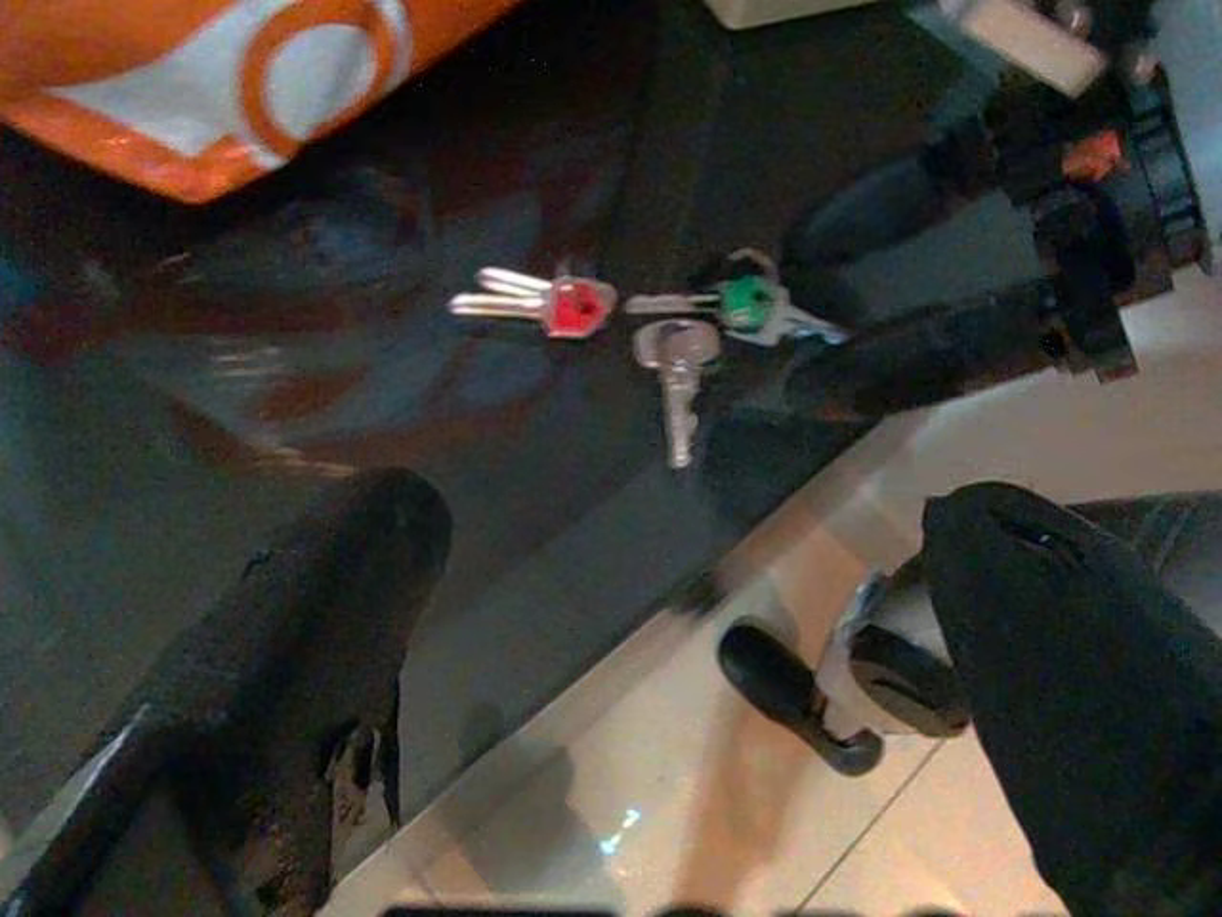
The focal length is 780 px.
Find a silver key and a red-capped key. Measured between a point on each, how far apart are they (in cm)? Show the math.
Silver key: pixel (676, 348), depth ≈ 25.5 cm
Red-capped key: pixel (569, 306), depth ≈ 25.6 cm
Gap in the image plane ≈ 3.8 cm
Depth gap = 25.6 − 25.5 = 0.1 cm
Distance = √(gap in the image plane² + depth gap²) = √(3.8² + 0.1²) = 3.8 cm
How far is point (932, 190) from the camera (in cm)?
27.2
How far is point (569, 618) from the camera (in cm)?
22.5
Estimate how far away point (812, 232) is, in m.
0.285
